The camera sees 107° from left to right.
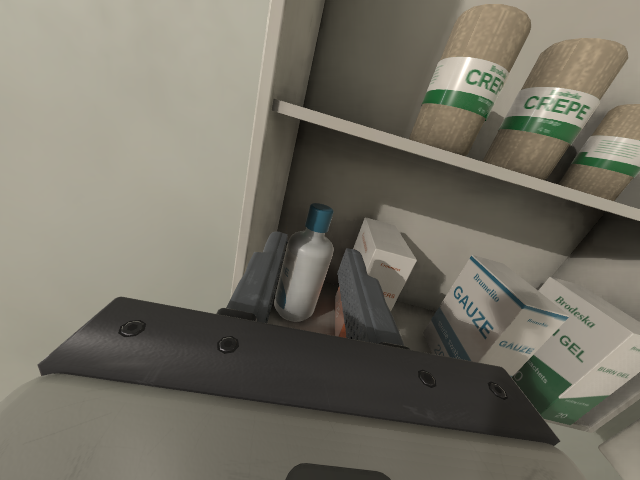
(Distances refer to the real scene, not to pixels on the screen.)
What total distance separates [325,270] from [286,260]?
38 millimetres

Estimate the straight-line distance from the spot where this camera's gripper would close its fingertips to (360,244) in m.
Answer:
0.10

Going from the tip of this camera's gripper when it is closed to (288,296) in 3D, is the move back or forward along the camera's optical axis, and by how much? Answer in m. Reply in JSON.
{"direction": "forward", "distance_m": 0.074}

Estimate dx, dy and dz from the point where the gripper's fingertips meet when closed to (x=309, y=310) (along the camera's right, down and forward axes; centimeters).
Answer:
(-0.7, 6.2, 8.5)

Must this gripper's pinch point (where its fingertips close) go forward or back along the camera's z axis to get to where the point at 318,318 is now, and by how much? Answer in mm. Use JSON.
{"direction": "forward", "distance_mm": 103}

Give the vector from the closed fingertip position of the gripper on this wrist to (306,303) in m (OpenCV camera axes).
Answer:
(-0.009, 0.053, 0.077)

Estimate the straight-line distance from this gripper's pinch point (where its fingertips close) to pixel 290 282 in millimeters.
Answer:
77

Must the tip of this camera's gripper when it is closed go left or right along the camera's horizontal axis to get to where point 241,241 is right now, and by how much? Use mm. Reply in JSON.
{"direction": "left", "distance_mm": 50}

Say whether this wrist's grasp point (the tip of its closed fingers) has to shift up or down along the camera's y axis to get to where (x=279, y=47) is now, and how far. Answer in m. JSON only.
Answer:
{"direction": "up", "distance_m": 0.105}

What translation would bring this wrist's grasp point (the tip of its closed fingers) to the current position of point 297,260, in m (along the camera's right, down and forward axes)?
(-0.016, 0.009, 0.057)

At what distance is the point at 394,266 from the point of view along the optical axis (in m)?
0.19

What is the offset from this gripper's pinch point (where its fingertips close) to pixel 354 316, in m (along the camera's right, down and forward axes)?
(0.019, 0.025, -0.047)

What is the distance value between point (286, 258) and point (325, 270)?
0.125 feet

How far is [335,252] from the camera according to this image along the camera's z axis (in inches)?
11.73

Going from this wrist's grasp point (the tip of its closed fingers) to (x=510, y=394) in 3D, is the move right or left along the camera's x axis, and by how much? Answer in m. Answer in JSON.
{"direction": "right", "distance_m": 0.055}

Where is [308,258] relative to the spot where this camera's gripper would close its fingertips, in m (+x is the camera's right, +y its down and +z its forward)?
(-0.006, 0.007, 0.053)

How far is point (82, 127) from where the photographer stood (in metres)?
0.26

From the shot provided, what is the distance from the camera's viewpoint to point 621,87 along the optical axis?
0.692 feet

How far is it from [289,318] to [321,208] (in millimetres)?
115

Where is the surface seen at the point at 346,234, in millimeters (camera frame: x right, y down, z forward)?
(32, -7, 287)
